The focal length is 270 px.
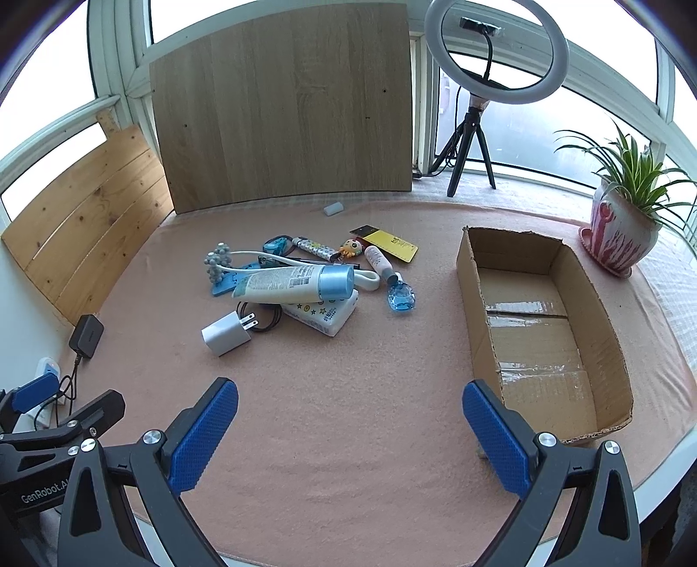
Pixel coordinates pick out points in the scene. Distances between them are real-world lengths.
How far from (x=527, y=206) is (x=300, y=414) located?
57.0cm

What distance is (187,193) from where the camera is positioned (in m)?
0.498

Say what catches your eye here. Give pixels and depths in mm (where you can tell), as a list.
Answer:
- potted plant [622, 227]
- yellow card [390, 247]: 364 mm
- white plug charger [227, 333]: 264 mm
- empty cardboard box [545, 331]: 257 mm
- blue cap [336, 282]: 264 mm
- tissue pack [322, 313]: 277 mm

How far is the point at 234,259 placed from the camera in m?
0.393

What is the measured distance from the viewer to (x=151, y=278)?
0.391 m

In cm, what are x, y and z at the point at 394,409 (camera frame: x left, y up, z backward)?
(-4.2, -10.2, -23.4)

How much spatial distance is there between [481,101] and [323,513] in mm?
634

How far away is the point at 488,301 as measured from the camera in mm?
291

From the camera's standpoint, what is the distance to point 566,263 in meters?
0.266

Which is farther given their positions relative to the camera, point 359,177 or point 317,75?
point 359,177

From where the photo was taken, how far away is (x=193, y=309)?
1.097 ft

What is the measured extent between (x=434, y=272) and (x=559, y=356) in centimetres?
19.6

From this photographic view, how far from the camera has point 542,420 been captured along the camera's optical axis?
7.57 inches

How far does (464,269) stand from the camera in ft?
0.981

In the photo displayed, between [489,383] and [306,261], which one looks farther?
[306,261]

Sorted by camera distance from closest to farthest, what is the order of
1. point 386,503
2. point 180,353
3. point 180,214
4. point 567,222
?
point 386,503 → point 180,353 → point 567,222 → point 180,214

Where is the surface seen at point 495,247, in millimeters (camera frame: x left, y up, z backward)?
(-187, 67, -305)

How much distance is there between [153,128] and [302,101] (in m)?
0.418
